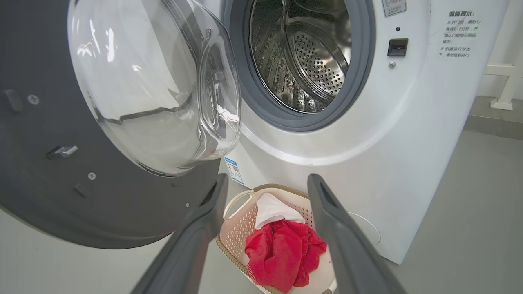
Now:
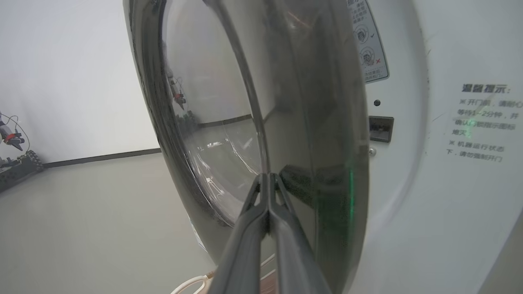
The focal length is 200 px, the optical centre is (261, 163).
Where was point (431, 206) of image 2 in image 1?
[427, 95]
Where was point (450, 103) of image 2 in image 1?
[442, 24]
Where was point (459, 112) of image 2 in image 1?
[447, 29]
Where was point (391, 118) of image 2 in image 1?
[406, 39]
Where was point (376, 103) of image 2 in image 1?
[397, 29]
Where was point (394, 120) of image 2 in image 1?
[408, 40]
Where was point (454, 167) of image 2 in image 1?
[442, 65]
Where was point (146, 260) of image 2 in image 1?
hidden
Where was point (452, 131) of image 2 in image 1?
[442, 41]
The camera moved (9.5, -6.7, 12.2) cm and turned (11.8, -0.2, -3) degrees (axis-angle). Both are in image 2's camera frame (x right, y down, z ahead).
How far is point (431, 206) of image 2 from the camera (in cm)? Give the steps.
Match in image 1: (427, 95)
Lens distortion: too large to triangulate
Depth by eye ~ 18.0 cm
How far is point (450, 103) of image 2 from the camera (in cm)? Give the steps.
Match in image 1: (442, 24)
Lens distortion: too large to triangulate
Depth by eye ~ 14.8 cm
